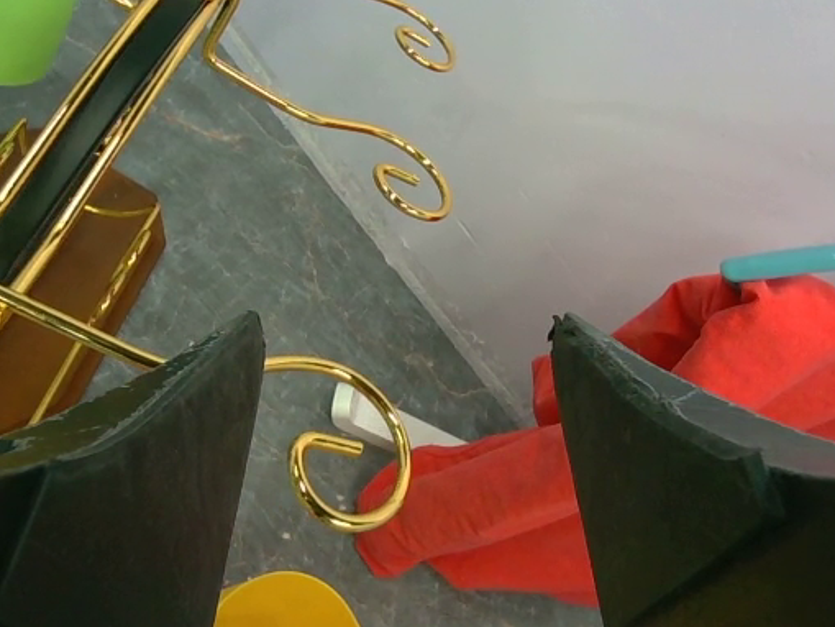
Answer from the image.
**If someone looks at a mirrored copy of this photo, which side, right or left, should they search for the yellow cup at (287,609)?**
right

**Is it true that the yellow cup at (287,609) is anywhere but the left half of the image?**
no

